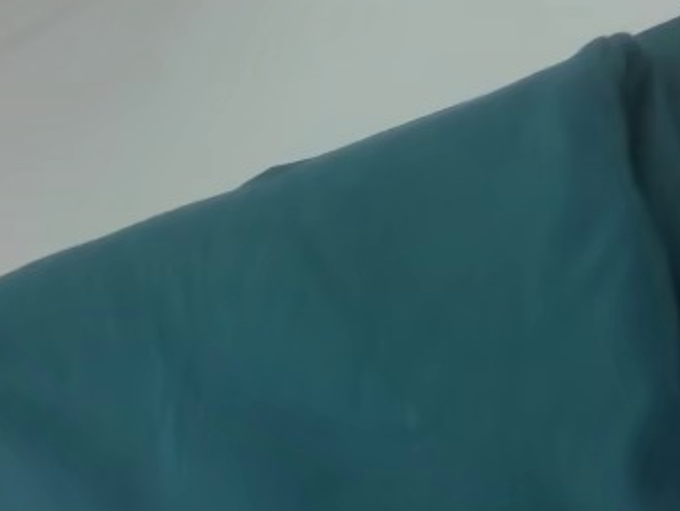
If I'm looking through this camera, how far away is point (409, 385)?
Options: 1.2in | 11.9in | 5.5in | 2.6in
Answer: 11.9in
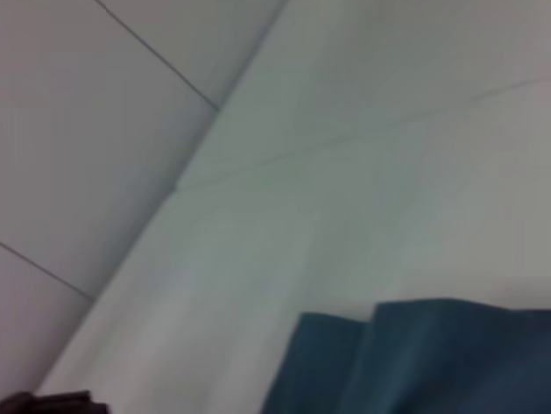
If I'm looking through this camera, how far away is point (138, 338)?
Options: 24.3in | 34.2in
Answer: 24.3in
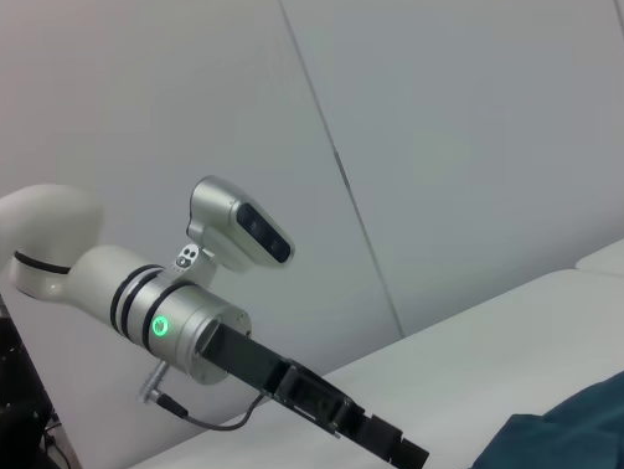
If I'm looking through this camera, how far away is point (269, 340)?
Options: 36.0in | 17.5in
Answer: 36.0in
